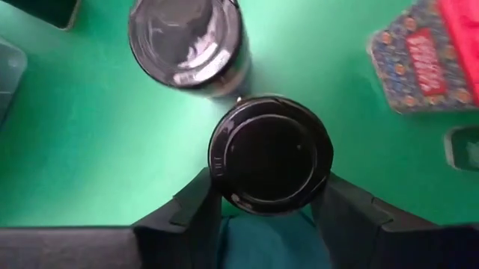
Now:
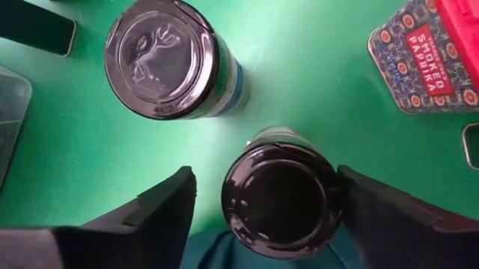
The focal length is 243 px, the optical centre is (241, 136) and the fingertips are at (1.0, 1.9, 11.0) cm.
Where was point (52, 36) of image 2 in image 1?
[57, 7]
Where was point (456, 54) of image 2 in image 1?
[453, 56]
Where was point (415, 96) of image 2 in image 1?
[409, 95]
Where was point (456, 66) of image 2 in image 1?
[452, 67]
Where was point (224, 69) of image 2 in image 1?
[244, 47]
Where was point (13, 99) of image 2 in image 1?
[5, 69]
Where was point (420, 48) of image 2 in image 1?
[419, 50]
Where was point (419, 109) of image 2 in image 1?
[412, 108]
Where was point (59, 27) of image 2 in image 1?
out of view
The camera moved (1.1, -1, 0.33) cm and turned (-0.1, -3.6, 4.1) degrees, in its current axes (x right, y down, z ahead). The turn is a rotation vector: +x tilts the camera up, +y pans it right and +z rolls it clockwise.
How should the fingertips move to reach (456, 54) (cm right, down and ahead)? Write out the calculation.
Same point in image 1: (453, 56)
Lens distortion: small
Without the rotation = (453, 56) rotated by (0.1, 3.6, -4.1) degrees = (475, 34)
Disparity in y = 34 - 54 = -20 px
Pixels from centre = 34 - 136 = -102 px
Depth = (focal length · move down - pixels from centre · move ahead) / disparity = (243 · (-1) - (-102) · 0.33) / (-20) = (-243 - (-33.66)) / (-20) = -209.34 / (-20) = 10.5 cm
Right of the camera = (x - centre x) · depth / focal length = (456 - 241) · 10.5 / 243 = 9.3 cm
Down from the camera = (y - centre y) · depth / focal length = (54 - 136) · 10.5 / 243 = -3.5 cm
Offset = (right, down, depth) - fingertips = (9.3, -3.5, 10.5) - (1.0, 1.9, 11.0) = (8.3, -5.4, -0.5) cm
Between the fingers? no
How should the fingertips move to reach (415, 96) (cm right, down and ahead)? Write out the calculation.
Same point in image 1: (409, 95)
Lens distortion: small
Without the rotation = (409, 95) rotated by (0.1, 3.6, -4.1) degrees = (429, 80)
Disparity in y = 80 - 96 = -16 px
Pixels from centre = 80 - 136 = -56 px
Depth = (focal length · move down - pixels from centre · move ahead) / disparity = (243 · (-1) - (-56) · 0.33) / (-16) = (-243 - (-18.48)) / (-16) = -224.52 / (-16) = 14.0 cm
Right of the camera = (x - centre x) · depth / focal length = (415 - 241) · 14.0 / 243 = 10.0 cm
Down from the camera = (y - centre y) · depth / focal length = (96 - 136) · 14.0 / 243 = -2.3 cm
Offset = (right, down, depth) - fingertips = (10.0, -2.3, 14.0) - (1.0, 1.9, 11.0) = (9.0, -4.2, 3.0) cm
Between the fingers? no
